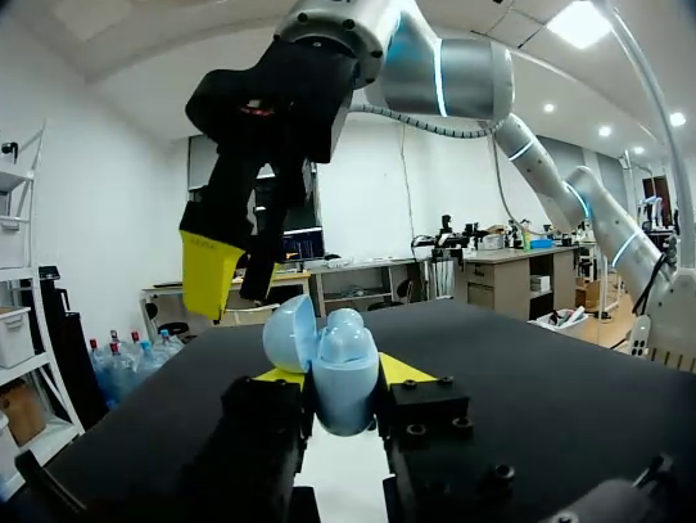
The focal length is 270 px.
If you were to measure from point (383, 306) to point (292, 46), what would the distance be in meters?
2.089

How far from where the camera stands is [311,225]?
9.798ft

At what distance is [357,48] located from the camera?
0.153 meters

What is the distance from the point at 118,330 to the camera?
1.654 meters

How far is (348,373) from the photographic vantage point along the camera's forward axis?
0.087m

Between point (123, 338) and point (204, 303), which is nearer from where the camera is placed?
point (204, 303)

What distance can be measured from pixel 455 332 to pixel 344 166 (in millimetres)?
2820

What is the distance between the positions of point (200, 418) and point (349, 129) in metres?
3.277

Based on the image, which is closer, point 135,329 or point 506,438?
point 506,438

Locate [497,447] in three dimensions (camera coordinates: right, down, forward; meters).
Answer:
(0.125, 0.157, 0.161)

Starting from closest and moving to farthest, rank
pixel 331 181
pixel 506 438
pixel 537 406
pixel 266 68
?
pixel 266 68 < pixel 506 438 < pixel 537 406 < pixel 331 181

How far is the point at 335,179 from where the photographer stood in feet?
9.772

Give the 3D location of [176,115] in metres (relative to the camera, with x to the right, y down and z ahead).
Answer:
(-1.774, -1.503, 2.079)

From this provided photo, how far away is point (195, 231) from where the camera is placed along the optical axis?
9.8 cm

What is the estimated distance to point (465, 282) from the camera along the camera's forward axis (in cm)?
207.2

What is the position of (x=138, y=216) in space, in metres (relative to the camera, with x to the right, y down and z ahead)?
(-2.126, -0.439, 2.108)

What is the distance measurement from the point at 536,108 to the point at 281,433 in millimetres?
3860

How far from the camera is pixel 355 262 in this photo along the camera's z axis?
266.3 cm

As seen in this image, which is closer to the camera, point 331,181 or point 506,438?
point 506,438

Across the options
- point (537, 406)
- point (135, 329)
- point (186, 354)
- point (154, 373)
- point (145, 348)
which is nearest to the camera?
point (537, 406)

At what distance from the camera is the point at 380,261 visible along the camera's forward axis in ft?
8.527

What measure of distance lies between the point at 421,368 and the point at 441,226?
296.9 centimetres

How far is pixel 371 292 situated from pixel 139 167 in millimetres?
2838
